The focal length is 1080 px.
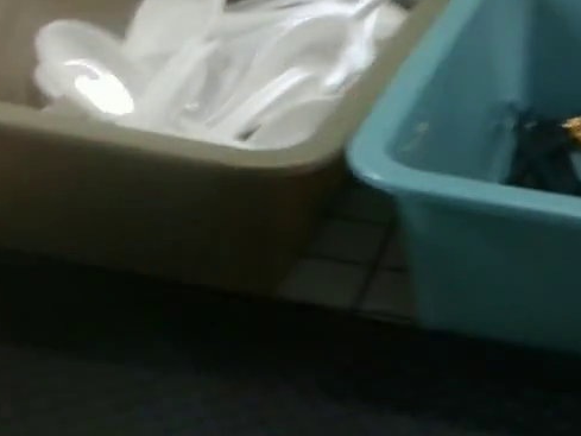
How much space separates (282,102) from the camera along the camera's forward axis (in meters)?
0.545

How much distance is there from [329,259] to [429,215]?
0.422 ft

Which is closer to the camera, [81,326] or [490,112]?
[81,326]

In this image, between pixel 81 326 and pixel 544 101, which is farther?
pixel 544 101

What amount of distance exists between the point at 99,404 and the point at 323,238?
0.161 meters

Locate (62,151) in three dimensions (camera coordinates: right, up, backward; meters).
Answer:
(-0.086, 0.025, -0.431)

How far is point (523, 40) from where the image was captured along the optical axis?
24.54 inches

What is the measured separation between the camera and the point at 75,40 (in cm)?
56.1

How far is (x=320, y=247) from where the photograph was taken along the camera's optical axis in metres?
0.535

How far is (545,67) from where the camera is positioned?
633 millimetres

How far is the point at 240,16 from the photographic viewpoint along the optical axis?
24.28 inches

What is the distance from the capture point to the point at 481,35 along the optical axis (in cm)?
56.0

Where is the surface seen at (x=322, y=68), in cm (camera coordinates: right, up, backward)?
(1.7, 7.7, -55.9)

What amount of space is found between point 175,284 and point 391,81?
127mm

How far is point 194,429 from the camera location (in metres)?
0.411

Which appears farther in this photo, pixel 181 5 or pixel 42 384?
pixel 181 5

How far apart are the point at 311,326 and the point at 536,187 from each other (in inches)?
6.55

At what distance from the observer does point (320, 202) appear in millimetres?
514

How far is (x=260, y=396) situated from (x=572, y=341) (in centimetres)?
12.8

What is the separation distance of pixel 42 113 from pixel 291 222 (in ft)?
0.361

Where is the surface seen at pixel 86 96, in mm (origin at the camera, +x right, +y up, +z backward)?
(-96, 57, -535)
